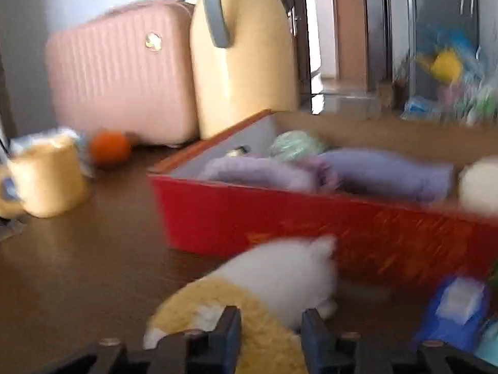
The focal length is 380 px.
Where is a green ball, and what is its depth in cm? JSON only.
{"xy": [295, 144], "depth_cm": 41.0}
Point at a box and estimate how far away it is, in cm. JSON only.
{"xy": [268, 222], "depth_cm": 26.6}
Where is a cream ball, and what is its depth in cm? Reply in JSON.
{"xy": [491, 186], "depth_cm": 29.1}
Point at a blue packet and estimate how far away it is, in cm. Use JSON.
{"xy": [453, 309], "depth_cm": 16.2}
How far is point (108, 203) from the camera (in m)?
0.444
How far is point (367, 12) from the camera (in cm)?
400.8
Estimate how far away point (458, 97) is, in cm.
198.5
